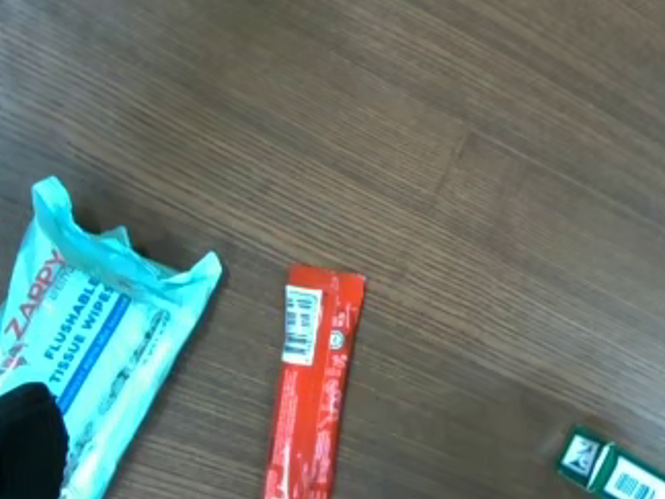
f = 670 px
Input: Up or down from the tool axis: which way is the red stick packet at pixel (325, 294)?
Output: Down.
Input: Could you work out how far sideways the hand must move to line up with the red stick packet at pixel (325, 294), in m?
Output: Left 0.032 m.
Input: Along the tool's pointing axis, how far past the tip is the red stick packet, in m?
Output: ~0.174 m.
